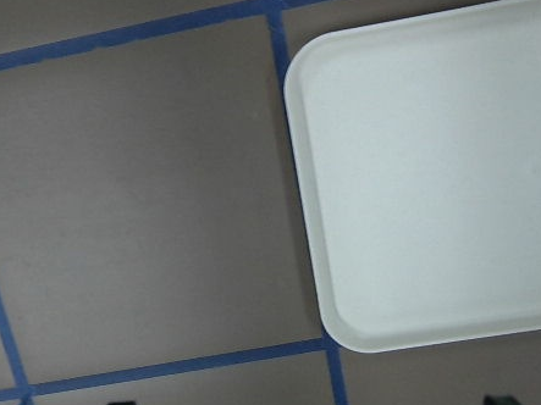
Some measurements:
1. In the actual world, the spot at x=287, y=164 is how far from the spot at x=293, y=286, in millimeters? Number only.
89
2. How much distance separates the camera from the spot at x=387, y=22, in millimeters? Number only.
353
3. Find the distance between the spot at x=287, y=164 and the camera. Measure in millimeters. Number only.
386
